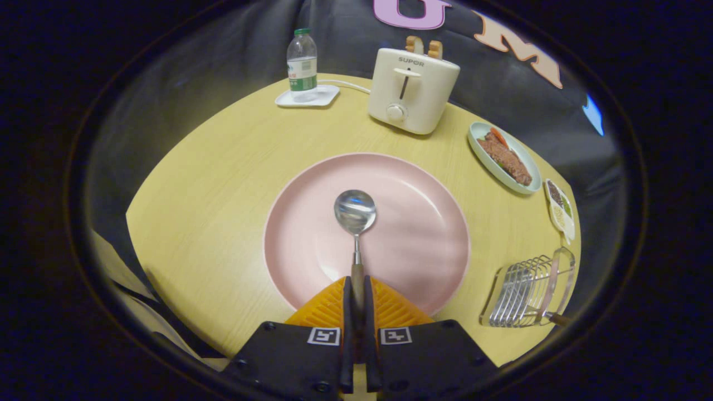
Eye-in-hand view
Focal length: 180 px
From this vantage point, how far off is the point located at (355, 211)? 0.189 m.
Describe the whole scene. A light wooden table is seen through a round wide-angle view, with a large pink plate in front of the gripper. Around it are a cream toaster, a bottle with a green cap, a dish of food and a metal rack. Dark material with colourful letters hangs behind the table.
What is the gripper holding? A metal spoon
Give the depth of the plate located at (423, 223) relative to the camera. 0.203 m.
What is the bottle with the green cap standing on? The bottle is standing on a small white tray.
